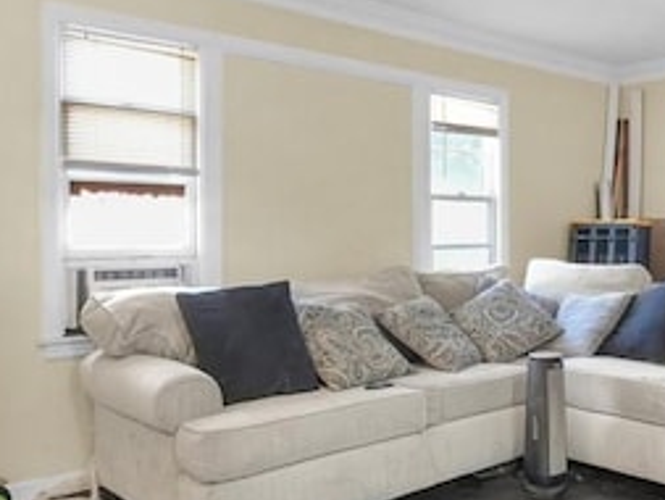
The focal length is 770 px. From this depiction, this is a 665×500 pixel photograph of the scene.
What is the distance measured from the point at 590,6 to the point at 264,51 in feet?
6.55

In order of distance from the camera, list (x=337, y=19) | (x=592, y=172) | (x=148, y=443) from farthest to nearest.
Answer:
1. (x=592, y=172)
2. (x=337, y=19)
3. (x=148, y=443)

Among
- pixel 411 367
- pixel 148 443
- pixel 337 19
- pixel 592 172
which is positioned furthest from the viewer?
pixel 592 172

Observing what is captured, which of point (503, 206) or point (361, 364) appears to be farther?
point (503, 206)

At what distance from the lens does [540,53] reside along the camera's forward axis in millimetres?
5630

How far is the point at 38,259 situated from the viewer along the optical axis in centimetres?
384

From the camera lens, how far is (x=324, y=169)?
184 inches

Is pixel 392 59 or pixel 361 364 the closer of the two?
pixel 361 364

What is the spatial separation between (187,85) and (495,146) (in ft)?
7.53

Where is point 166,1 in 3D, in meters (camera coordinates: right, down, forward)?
(-0.79, -1.26, 4.15)

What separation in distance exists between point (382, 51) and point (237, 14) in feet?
3.21

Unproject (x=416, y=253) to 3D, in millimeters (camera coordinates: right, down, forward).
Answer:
(581, 24, 5067)

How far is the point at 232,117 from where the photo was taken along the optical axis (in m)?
4.35

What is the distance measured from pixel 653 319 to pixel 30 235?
3048mm

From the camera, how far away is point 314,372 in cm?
350

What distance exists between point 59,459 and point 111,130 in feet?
5.16

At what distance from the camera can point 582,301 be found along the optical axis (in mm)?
4215

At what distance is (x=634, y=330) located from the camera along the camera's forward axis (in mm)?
3888

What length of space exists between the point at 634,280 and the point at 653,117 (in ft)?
7.04

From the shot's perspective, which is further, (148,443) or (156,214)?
(156,214)

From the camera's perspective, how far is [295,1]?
4.52 meters

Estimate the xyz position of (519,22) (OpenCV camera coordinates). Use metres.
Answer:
(1.26, -1.53, 4.99)

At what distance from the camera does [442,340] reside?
3.91m
